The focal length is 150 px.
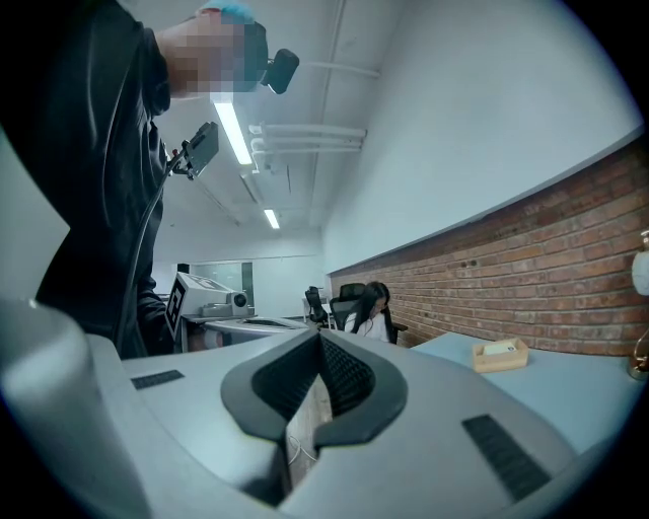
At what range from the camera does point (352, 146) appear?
5.495 ft

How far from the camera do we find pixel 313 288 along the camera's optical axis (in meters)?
3.384

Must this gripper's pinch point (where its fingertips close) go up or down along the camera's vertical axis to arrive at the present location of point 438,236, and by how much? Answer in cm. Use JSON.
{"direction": "up", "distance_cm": 18.5}

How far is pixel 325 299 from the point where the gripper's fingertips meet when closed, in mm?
4445

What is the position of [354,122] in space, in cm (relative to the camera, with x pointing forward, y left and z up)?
(158.4, -42.2, 173.0)

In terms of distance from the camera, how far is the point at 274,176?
7.044 ft

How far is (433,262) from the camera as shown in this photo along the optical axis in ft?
3.263

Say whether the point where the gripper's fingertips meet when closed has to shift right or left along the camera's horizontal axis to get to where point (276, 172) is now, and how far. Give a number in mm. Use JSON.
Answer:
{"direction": "left", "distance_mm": 682}

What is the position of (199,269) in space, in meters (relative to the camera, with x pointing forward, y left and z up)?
(4.065, 3.894, -0.444)

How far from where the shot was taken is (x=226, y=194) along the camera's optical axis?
3.083 m

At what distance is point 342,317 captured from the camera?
1.469m

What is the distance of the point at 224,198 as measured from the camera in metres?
3.210

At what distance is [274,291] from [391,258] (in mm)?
3770

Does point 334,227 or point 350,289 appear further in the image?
point 334,227

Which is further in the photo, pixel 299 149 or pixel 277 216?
pixel 277 216

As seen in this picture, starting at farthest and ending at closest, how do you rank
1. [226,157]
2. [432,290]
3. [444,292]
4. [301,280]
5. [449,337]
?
1. [301,280]
2. [226,157]
3. [432,290]
4. [444,292]
5. [449,337]

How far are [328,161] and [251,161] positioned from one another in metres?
1.212

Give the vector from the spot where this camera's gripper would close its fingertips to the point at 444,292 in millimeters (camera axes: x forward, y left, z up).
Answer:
(782, -873, -210)

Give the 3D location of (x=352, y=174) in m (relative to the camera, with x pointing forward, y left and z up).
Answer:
(2.075, -0.450, 1.188)

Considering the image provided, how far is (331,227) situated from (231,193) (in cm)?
251.1

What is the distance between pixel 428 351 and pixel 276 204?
3.208m

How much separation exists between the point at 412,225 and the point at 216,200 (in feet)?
13.502

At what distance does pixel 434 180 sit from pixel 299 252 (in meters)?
4.237

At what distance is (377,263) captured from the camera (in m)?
1.874

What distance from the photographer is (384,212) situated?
4.529 ft

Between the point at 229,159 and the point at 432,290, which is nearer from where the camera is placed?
the point at 432,290

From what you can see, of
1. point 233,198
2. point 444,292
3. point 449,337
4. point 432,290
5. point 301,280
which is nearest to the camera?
point 449,337
